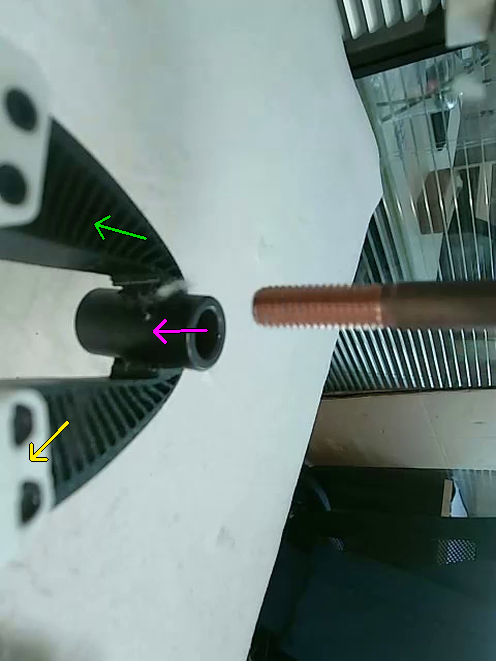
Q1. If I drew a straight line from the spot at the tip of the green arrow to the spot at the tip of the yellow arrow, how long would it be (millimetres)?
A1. roughly 47 millimetres

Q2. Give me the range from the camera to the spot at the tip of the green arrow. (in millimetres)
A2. roughly 95 millimetres

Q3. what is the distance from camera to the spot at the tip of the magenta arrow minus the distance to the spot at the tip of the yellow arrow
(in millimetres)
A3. roughly 42 millimetres

